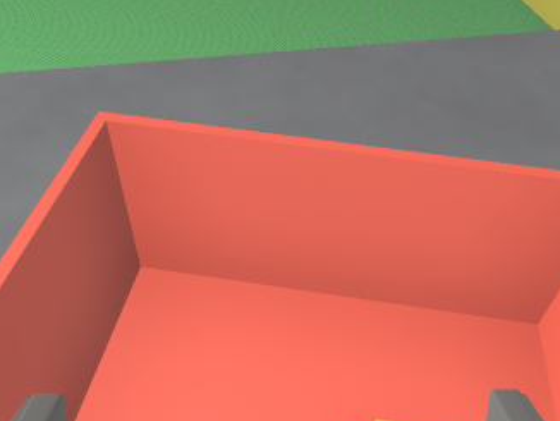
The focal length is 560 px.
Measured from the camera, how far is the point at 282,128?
0.284 meters

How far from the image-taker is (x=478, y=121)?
0.292 meters

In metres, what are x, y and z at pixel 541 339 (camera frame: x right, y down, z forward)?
(0.095, 0.046, 0.202)

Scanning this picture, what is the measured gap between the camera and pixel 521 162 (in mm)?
271

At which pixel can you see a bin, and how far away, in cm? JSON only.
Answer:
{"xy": [306, 334], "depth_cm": 20.3}

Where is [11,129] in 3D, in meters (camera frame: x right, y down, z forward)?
(-0.132, -0.041, 0.278)

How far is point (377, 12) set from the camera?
1.947 metres

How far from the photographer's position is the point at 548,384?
0.630 ft

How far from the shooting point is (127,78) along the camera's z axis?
1.016 feet

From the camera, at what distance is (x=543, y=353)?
0.199 meters

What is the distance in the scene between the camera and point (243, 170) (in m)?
0.173
